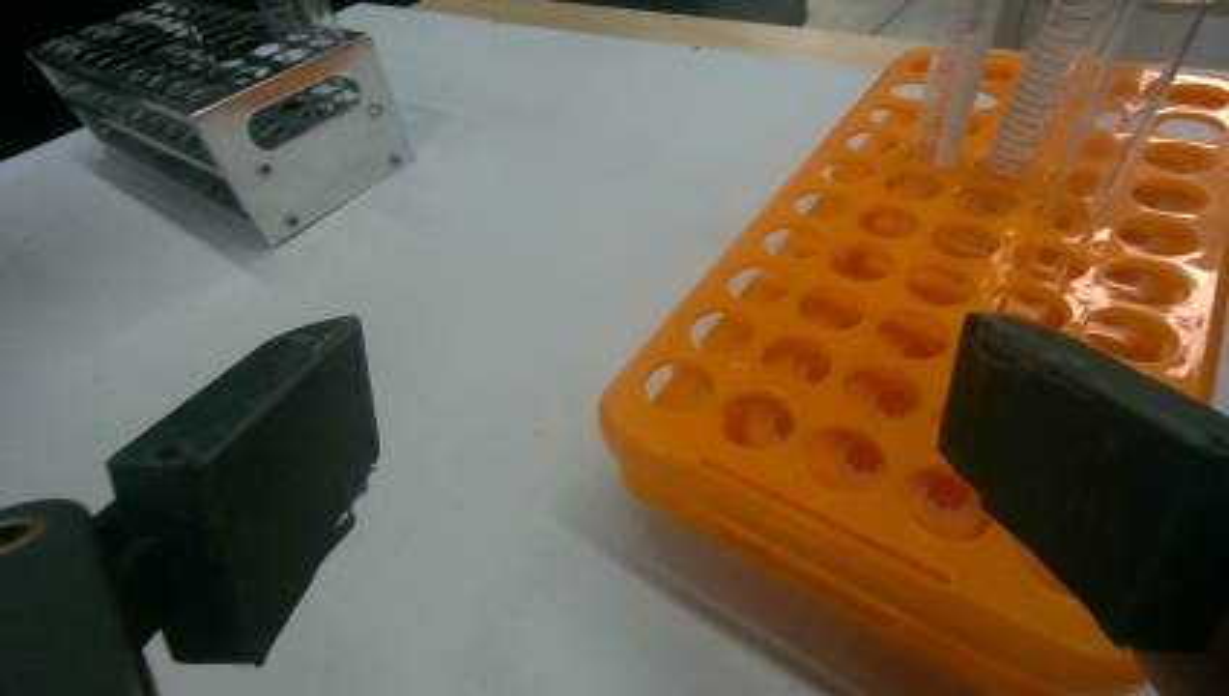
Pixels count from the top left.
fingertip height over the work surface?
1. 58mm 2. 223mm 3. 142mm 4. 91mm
4.
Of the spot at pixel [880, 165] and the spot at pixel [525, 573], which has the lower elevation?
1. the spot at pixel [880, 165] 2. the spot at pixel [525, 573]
2.
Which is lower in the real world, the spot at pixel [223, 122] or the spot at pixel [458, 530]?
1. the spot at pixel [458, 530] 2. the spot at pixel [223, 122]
1.
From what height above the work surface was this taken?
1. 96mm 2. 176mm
2.
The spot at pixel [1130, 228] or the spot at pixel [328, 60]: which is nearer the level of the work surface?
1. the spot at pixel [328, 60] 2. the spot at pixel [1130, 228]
2.
